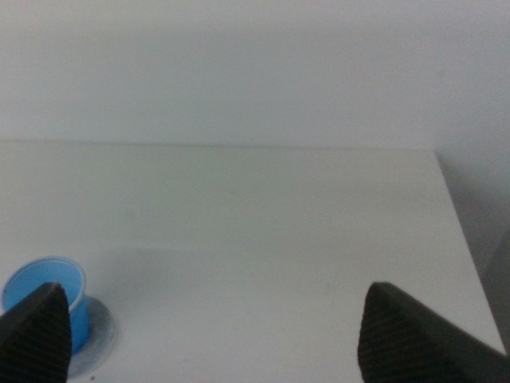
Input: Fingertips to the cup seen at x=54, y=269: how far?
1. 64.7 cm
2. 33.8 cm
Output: 2.
